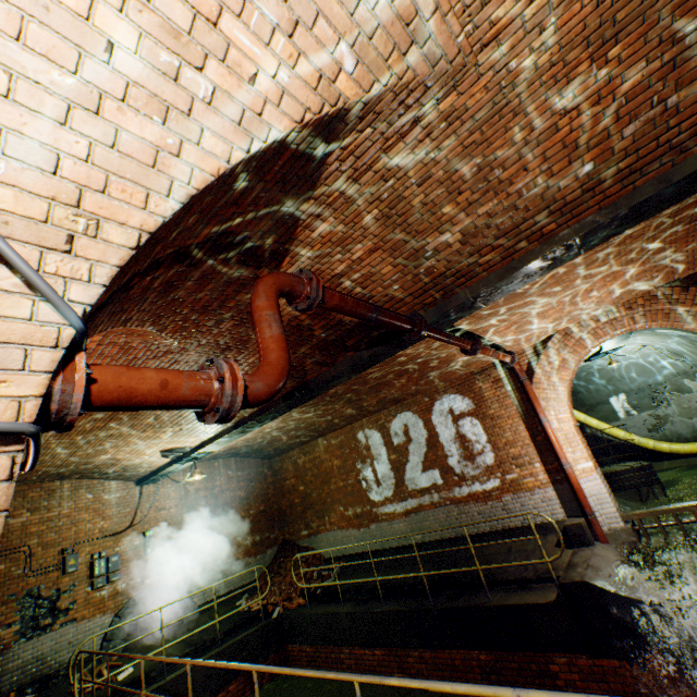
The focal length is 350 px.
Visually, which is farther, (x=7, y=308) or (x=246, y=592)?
(x=246, y=592)

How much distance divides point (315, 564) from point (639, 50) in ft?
43.8

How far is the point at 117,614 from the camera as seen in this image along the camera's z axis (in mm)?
8688

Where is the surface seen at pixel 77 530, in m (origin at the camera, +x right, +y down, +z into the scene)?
(-6.95, 4.69, 8.95)

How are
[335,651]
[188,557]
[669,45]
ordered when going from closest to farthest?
[669,45] → [335,651] → [188,557]

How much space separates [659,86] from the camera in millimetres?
2705

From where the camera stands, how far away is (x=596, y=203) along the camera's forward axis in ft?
11.8

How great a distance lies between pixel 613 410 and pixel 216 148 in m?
18.5

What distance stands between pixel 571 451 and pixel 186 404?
27.8 ft

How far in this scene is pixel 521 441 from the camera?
8.32 meters

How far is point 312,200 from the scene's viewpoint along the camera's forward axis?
2871 mm

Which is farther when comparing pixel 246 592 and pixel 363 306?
pixel 246 592

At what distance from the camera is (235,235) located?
2773 millimetres

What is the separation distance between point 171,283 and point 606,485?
919 cm

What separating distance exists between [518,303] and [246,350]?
16.3 feet

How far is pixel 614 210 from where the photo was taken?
3.59 meters

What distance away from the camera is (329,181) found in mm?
2734

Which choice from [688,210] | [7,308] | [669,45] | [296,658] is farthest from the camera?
[296,658]

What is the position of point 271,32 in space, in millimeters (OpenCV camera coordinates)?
(-359, -1478, 1628)

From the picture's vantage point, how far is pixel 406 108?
7.77 ft

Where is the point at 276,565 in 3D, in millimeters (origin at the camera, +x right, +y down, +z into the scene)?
(-2486, 7457, 11961)

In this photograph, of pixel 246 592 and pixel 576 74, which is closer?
pixel 576 74

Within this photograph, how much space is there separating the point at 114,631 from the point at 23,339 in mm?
10996
